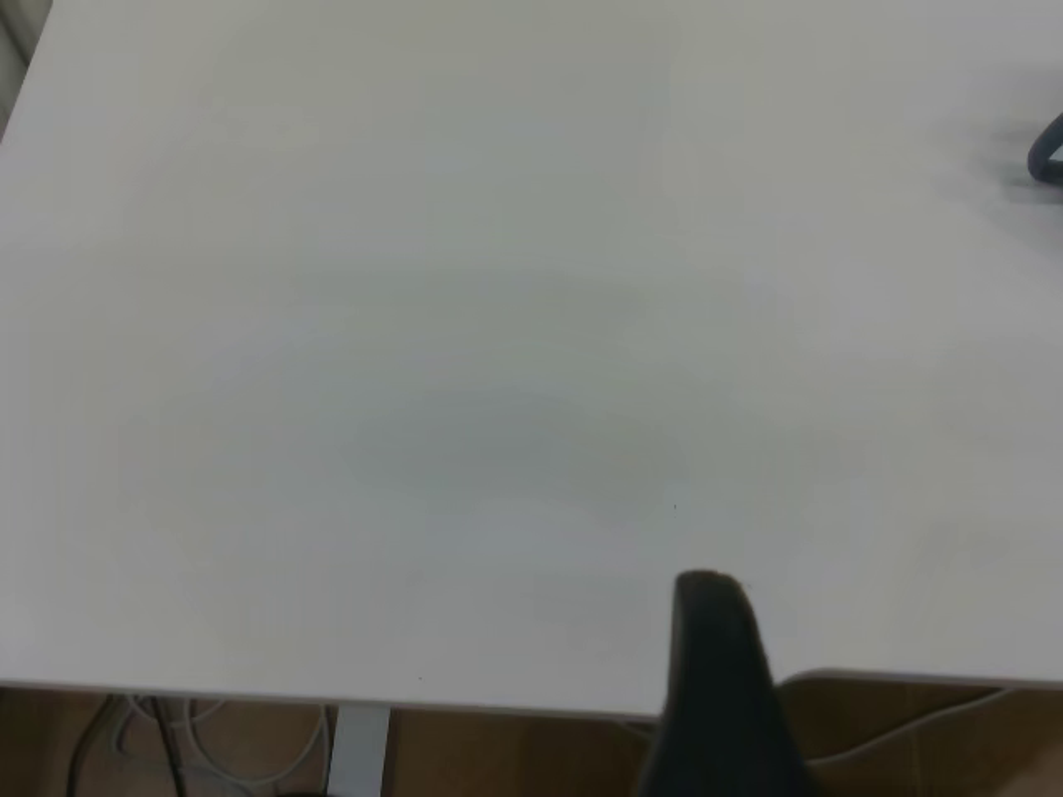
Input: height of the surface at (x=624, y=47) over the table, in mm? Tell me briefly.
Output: It's 0 mm up.
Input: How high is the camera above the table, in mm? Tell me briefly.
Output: The camera is at 466 mm.
